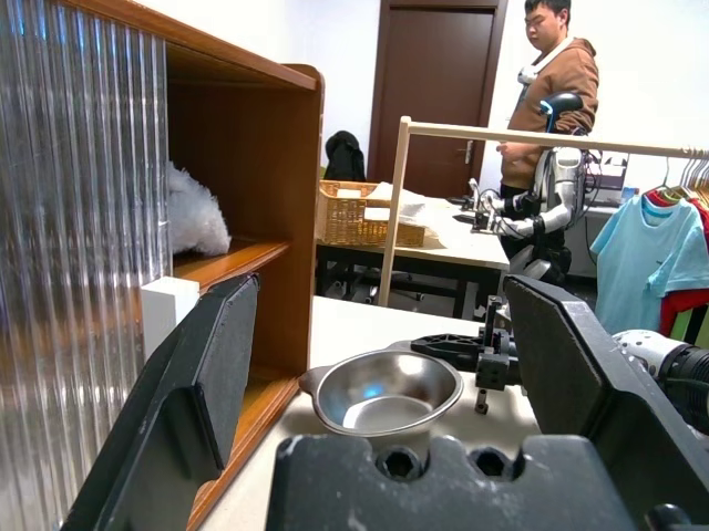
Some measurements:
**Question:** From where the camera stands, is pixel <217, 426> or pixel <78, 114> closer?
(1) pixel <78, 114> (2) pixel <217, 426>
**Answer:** (2) pixel <217, 426>

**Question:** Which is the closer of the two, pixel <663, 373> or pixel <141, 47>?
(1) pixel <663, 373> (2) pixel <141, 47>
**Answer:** (2) pixel <141, 47>

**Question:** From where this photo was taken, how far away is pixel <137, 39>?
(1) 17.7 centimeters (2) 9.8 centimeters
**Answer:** (1) 17.7 centimeters

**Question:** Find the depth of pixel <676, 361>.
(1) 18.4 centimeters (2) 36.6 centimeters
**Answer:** (2) 36.6 centimeters

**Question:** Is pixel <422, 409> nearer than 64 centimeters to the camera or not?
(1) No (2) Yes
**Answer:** (2) Yes

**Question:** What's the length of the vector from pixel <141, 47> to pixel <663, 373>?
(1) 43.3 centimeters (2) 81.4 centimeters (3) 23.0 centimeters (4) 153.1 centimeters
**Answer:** (1) 43.3 centimeters

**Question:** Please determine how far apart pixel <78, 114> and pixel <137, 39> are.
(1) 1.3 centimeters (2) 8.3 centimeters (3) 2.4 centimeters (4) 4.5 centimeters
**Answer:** (4) 4.5 centimeters

